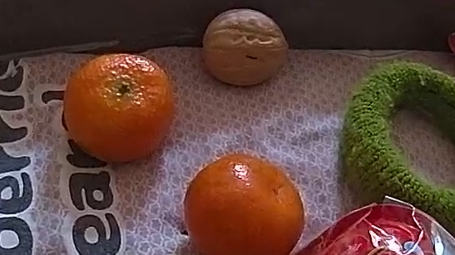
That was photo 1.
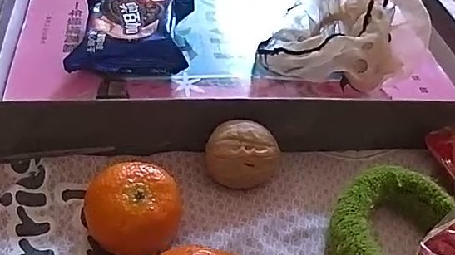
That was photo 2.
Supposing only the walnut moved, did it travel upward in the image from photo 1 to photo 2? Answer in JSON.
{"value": "no"}

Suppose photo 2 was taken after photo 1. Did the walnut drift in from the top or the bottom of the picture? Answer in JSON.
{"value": "the top"}

